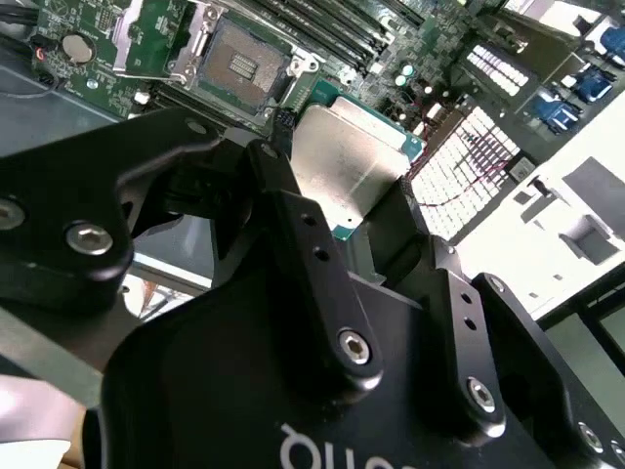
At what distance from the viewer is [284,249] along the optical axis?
83mm

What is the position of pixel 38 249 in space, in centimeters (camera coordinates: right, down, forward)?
(-4.1, 0.2, 5.8)

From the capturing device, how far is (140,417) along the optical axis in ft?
0.169

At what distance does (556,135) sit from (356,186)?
0.427 feet

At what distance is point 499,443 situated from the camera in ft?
0.254

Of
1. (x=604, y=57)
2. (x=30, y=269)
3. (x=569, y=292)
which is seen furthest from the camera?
(x=569, y=292)

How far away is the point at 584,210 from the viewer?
0.420 m

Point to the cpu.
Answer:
[344, 171]

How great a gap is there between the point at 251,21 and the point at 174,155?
0.234 m

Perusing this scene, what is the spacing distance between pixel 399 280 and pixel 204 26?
249mm

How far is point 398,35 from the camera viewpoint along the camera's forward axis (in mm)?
294

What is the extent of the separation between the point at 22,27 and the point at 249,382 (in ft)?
1.202

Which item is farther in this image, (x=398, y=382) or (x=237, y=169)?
(x=237, y=169)

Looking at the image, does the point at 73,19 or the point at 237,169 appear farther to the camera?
the point at 73,19

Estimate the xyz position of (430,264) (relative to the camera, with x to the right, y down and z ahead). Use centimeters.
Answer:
(3.6, 0.9, 11.7)

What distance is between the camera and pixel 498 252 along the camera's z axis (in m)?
0.469

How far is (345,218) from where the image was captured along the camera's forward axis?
0.162 m

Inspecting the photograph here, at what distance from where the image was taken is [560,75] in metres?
0.209
